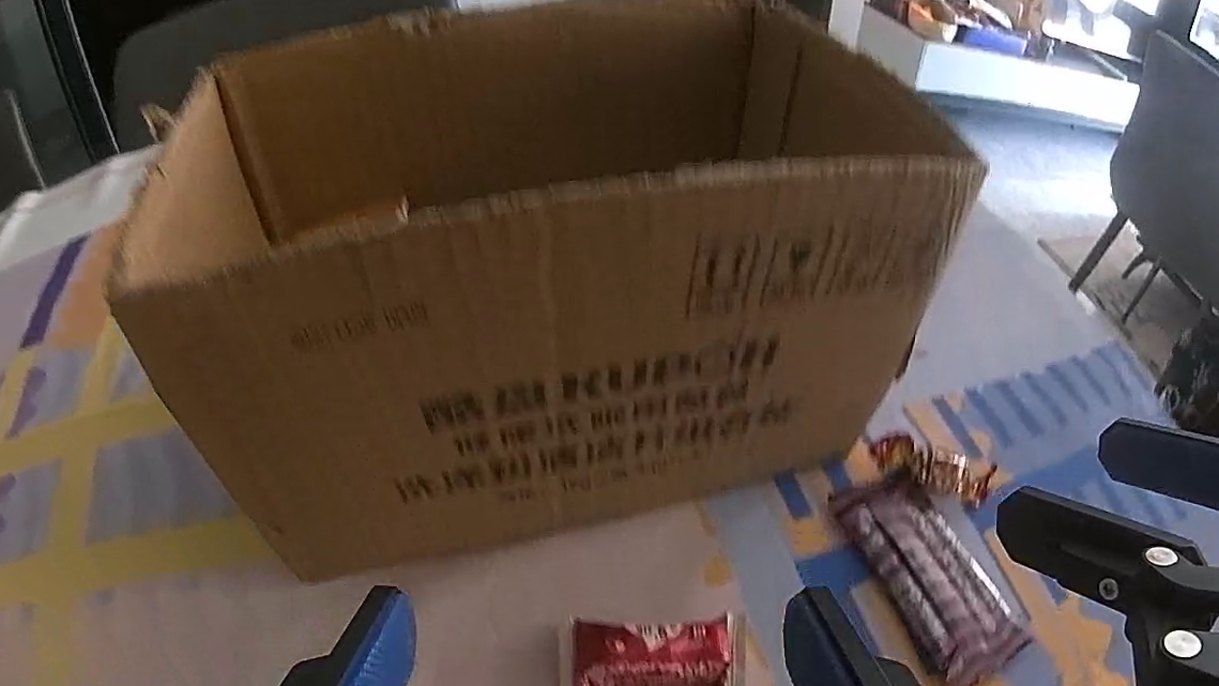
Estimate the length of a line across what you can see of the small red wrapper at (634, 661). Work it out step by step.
Actual size ≈ 5.9 cm
Endpoints: (562, 664), (742, 659)
Apparent size = sqrt((742 - 562)^2 + (664 - 659)^2) = 180 px
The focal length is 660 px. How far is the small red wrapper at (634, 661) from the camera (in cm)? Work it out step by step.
Distance from the camera = focal length * actual size / apparent size = 660 * 5.9 / 180 = 21.6 cm
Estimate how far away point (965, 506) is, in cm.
25.4
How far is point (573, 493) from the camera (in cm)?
22.2
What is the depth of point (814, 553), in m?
0.241
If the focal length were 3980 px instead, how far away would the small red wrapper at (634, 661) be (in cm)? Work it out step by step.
Distance from the camera = focal length * actual size / apparent size = 3980 * 5.9 / 180 = 130.5 cm
